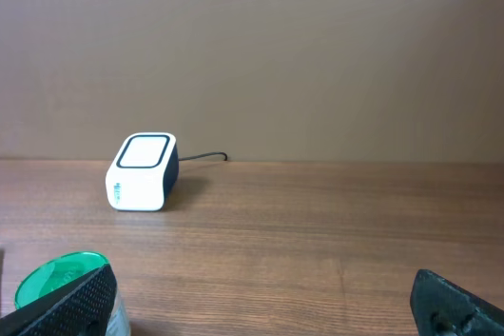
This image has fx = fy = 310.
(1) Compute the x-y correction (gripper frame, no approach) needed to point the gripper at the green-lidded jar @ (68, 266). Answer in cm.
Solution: Left 16.0 centimeters / down 10.5 centimeters.
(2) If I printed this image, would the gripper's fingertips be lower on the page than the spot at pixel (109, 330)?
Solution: No.
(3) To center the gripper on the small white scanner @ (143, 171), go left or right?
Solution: Left.
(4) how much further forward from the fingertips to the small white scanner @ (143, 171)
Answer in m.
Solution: ~0.349 meters.
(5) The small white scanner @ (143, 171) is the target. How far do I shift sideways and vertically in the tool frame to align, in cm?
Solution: Left 18.4 centimeters / down 12.4 centimeters.
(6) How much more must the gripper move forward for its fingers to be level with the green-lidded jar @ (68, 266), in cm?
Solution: ~12.2 centimeters.
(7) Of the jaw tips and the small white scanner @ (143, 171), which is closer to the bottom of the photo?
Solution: The jaw tips.
